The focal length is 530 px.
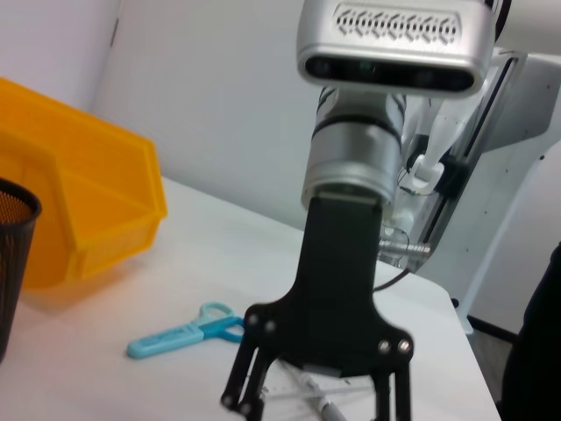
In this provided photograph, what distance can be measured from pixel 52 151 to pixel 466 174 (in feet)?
5.846

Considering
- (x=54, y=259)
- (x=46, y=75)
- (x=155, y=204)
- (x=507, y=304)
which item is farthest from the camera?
(x=507, y=304)

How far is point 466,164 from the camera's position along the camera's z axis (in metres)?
1.938

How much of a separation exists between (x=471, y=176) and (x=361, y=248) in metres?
1.790

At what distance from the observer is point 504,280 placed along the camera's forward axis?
8.955ft

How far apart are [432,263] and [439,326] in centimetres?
144.6

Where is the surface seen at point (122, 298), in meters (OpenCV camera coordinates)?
(-0.132, 0.075, 0.465)

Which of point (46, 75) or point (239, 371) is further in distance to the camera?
point (46, 75)

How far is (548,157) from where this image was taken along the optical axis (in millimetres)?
2563

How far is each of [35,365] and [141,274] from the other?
173 millimetres

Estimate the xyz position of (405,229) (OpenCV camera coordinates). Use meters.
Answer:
(0.452, 0.058, 1.852)

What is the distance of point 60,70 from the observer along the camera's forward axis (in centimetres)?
72.9

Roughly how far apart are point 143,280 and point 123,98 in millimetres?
449

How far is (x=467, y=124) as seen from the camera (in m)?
1.957

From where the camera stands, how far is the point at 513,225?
2660mm

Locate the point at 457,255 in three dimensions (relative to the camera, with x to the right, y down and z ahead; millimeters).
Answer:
(683, 162, 2011)

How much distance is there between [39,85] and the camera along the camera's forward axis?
2.272 feet

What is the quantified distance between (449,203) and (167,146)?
1.382 m

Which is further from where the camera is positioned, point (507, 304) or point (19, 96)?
point (507, 304)

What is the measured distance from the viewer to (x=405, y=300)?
2.295 feet

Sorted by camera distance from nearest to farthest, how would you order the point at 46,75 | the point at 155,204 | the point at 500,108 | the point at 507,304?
the point at 155,204 < the point at 46,75 < the point at 500,108 < the point at 507,304

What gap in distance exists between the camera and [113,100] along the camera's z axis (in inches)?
34.14

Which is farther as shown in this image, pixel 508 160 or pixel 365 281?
pixel 508 160
